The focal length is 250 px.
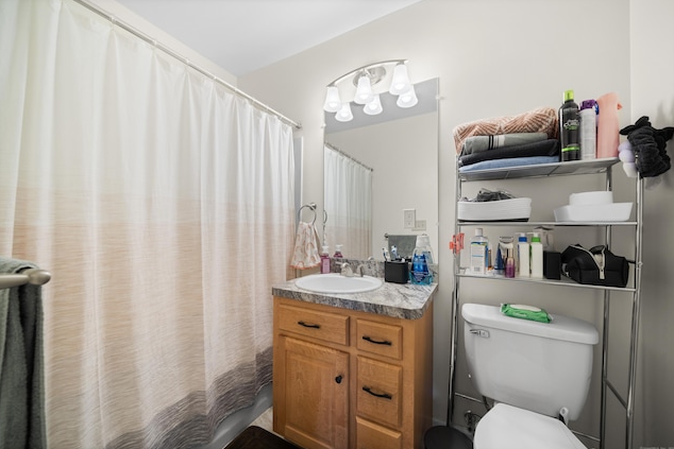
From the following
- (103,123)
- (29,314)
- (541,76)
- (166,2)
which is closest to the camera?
(29,314)

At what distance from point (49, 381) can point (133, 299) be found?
0.31m

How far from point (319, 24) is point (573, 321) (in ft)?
7.01

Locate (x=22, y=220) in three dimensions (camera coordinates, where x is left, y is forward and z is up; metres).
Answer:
(0.99, 0.80, 0.01)

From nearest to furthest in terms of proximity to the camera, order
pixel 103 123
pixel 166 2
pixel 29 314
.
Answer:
pixel 29 314, pixel 103 123, pixel 166 2

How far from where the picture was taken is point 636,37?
105 cm

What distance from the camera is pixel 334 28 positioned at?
1702 millimetres

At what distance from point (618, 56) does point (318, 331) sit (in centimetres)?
181

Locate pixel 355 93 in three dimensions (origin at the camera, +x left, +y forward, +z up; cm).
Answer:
(-12, 169, 87)

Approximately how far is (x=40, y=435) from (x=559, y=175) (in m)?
1.86

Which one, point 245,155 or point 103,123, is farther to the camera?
point 245,155

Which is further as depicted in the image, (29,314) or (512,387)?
(512,387)

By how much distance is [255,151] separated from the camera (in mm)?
1610

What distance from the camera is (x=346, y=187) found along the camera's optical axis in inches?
69.3

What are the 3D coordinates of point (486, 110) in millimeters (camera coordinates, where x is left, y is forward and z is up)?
(-783, 1333, 596)

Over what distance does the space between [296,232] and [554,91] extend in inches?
65.6

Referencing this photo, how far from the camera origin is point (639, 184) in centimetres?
85

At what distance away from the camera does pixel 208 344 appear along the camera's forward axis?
1317 millimetres

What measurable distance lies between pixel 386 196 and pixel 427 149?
359mm

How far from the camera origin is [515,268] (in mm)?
1115

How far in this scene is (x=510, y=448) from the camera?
799mm

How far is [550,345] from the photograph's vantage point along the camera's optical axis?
3.28ft
